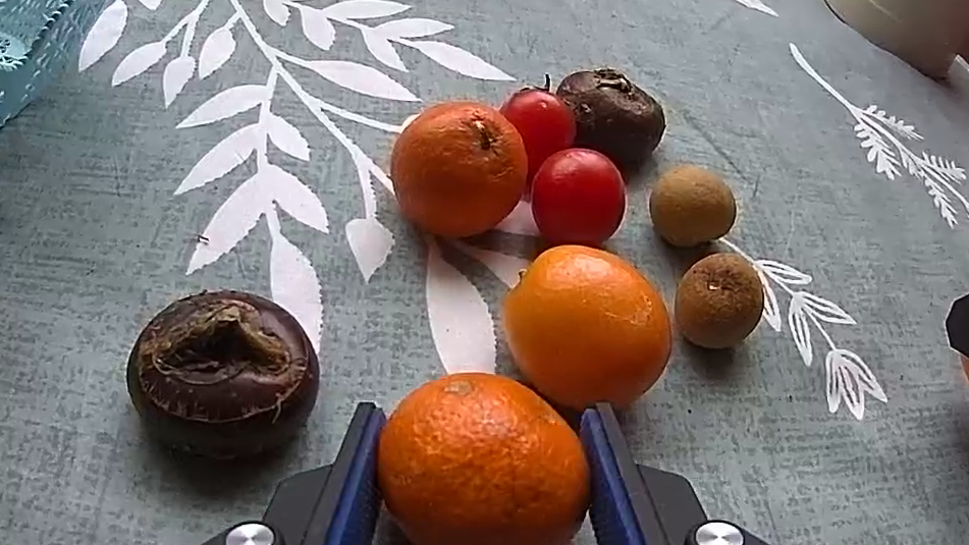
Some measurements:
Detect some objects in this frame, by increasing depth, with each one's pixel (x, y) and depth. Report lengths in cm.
dark brown water chestnut: [217, 374]; 11.9 cm
small brown longan: [719, 300]; 16.1 cm
red cherry tomato: [578, 196]; 18.0 cm
small brown longan: [690, 205]; 18.7 cm
red cherry tomato: [545, 124]; 19.8 cm
dark brown water chestnut: [615, 118]; 21.0 cm

